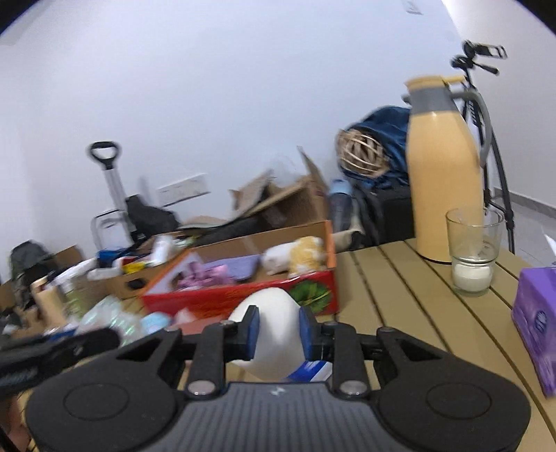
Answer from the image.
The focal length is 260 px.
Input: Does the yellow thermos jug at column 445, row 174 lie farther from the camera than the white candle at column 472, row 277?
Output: yes
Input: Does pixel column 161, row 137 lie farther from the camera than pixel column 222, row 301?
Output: yes
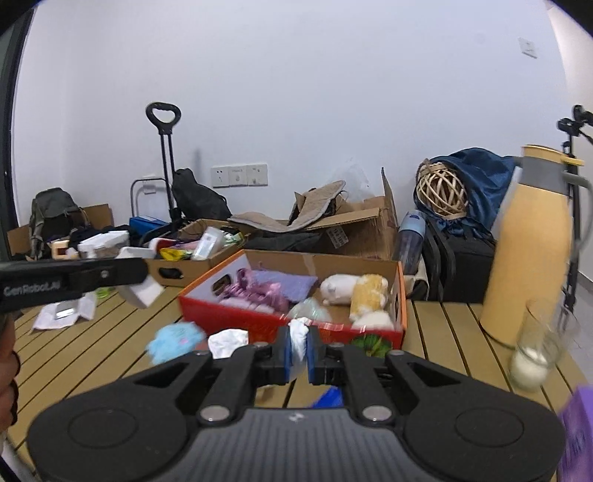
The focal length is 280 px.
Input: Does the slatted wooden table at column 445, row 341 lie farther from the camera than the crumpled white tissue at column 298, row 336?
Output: yes
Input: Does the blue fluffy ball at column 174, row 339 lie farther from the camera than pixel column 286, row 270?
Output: no
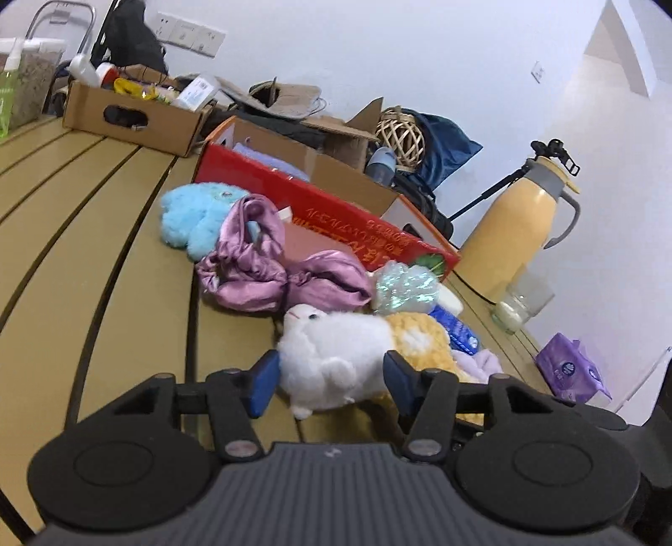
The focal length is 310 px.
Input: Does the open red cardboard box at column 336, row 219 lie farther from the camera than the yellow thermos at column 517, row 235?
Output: no
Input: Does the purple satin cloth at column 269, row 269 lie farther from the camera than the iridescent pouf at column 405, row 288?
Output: no
